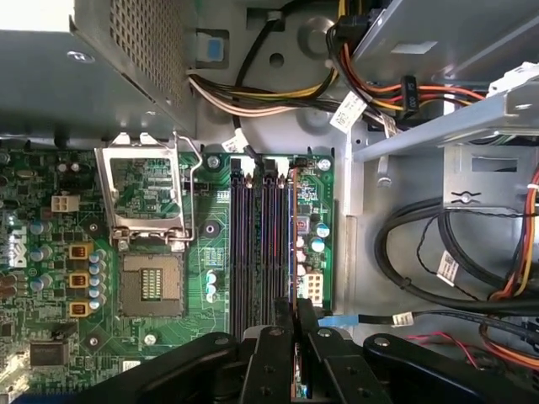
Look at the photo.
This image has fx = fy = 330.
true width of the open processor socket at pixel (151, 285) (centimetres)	4.1
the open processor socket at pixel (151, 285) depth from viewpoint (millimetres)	216
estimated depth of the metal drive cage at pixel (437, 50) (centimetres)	16.5
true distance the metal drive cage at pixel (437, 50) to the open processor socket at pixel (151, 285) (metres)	0.213
